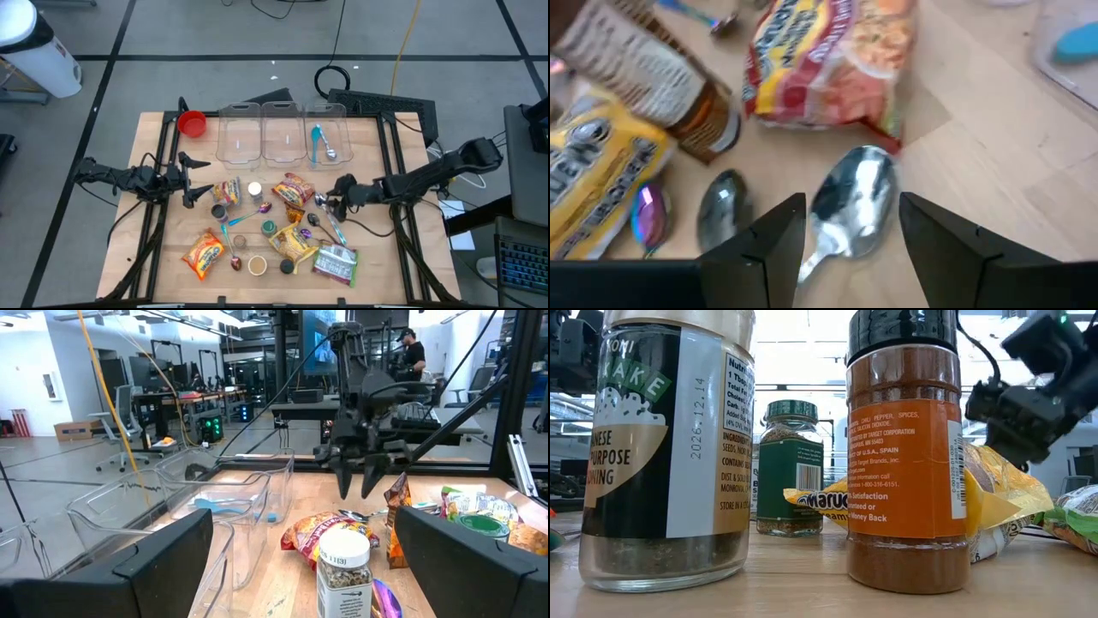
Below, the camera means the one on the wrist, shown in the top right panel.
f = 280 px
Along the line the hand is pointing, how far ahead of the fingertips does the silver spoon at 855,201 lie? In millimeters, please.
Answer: Around 25 millimeters to go.
